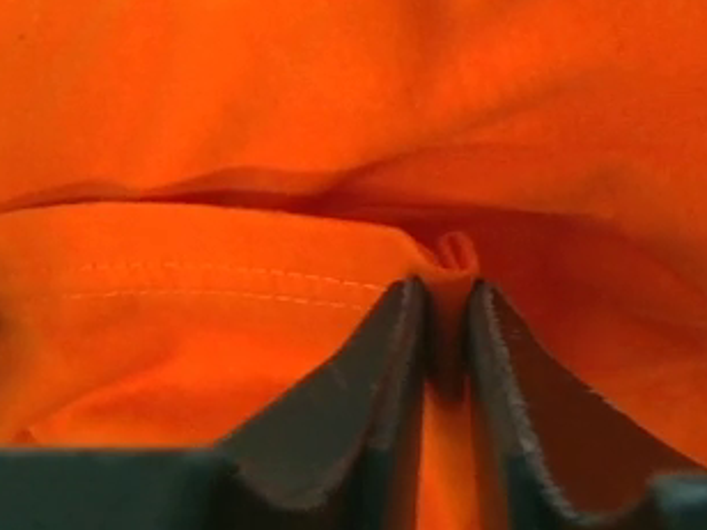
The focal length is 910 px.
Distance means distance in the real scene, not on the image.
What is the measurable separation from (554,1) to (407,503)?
77 mm

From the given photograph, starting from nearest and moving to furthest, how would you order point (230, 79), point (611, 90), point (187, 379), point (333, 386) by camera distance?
1. point (333, 386)
2. point (611, 90)
3. point (230, 79)
4. point (187, 379)

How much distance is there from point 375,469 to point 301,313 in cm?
9.1

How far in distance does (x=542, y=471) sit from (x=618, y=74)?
8.1 centimetres

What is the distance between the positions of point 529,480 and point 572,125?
0.08 m

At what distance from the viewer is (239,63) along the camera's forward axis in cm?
15.5

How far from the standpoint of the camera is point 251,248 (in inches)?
6.67

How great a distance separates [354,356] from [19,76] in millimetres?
112

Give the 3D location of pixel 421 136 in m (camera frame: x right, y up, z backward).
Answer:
(0.012, 0.022, -0.152)

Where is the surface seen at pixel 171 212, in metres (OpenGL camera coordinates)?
(-0.034, 0.010, -0.173)

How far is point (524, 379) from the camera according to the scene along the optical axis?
100mm

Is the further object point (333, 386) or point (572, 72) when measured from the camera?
point (572, 72)

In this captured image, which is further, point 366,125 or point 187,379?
point 187,379

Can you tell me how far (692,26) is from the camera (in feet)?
0.41

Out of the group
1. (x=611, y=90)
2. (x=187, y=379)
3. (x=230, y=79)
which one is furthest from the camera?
(x=187, y=379)

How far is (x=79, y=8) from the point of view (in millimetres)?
175

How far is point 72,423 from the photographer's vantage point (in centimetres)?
21.0

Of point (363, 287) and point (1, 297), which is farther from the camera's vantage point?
point (1, 297)

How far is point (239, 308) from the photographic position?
0.17 m

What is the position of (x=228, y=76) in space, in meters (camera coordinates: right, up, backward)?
(-0.021, 0.033, -0.157)

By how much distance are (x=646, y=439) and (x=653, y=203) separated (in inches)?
2.44

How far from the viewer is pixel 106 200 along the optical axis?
181mm

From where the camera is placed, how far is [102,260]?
0.18 meters
